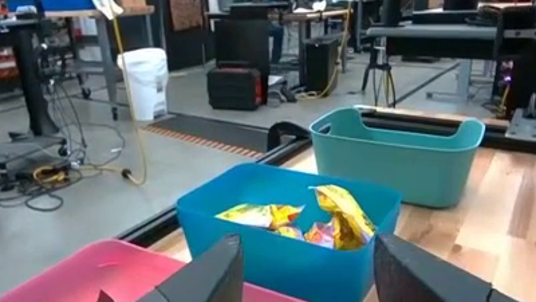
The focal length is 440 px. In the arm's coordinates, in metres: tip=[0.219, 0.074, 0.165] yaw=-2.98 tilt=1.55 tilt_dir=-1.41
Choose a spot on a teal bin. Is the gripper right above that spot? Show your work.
Teal bin: at (414, 163)
Where the gripper would land: below the picture
Gap right in the picture ≈ 0.148 m
Gap up in the picture ≈ 0.364 m
Picture right, in the arm's axes = (cos(yaw), sin(yaw)) = (cos(-2.98), sin(-2.98)) = (-0.987, -0.161)
Picture up, in the arm's axes = (-sin(yaw), cos(yaw)) = (0.161, -0.987)
Move = gap right · picture right + gap up · picture up = 0.148 · (-0.987, -0.161) + 0.364 · (0.161, -0.987) = (-0.087, -0.383) m
Target = tip + move = (0.219, 0.074) + (-0.087, -0.383) = (0.132, -0.309) m
Length of the move = √((-0.087)² + (-0.383)²) = 0.393 m
Lined up (within 0.02 m)? 0.393 ≥ 0.02, so no
